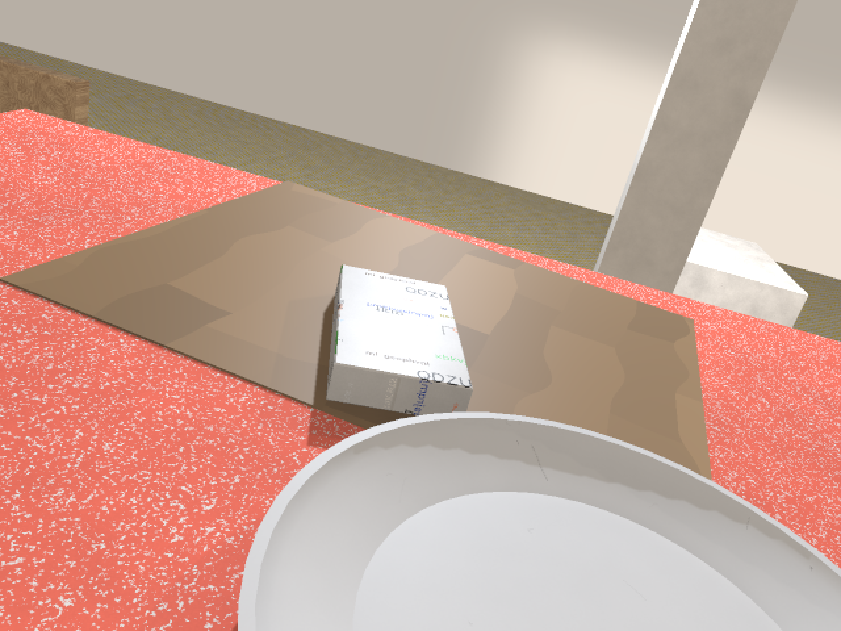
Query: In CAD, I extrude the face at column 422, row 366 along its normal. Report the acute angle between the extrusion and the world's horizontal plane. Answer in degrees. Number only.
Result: 90
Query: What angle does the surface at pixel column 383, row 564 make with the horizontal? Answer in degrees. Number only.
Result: 0
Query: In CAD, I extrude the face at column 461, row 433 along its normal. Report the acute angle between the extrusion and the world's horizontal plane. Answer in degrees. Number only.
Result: 58
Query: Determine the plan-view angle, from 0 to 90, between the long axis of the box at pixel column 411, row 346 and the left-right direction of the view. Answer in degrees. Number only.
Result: 86
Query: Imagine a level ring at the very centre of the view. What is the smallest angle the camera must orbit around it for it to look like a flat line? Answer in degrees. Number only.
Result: 24
